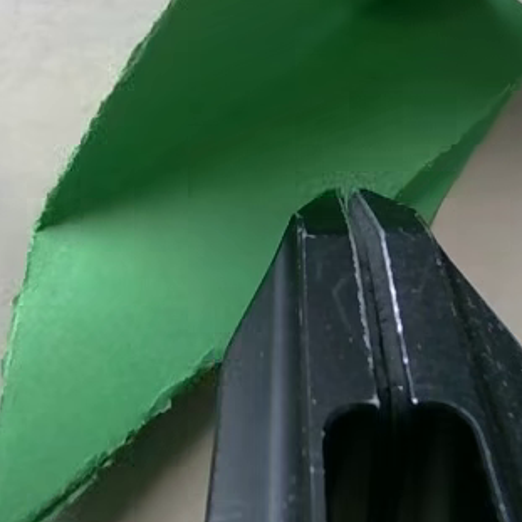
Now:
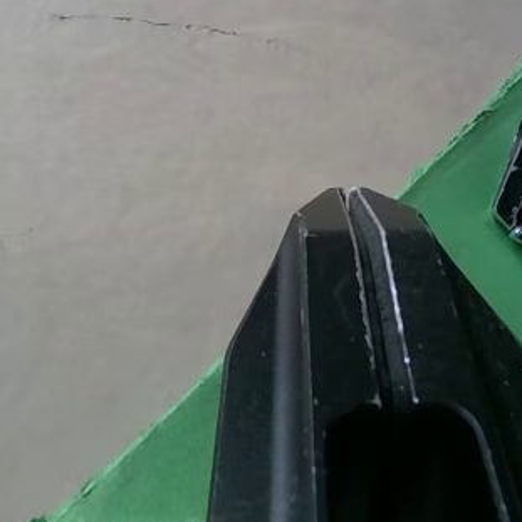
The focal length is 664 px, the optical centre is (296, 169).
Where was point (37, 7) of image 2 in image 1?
out of view
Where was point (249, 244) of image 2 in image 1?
hidden
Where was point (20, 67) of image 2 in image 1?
out of view
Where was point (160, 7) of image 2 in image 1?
out of view
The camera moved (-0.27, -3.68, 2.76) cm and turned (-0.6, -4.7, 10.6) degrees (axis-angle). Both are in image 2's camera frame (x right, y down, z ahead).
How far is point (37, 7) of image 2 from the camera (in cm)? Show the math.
In image 1: out of view, so can't triangulate
Depth ≈ 12.2 cm
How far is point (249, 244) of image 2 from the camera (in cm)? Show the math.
In image 1: hidden, so can't triangulate
Depth ≈ 10.3 cm
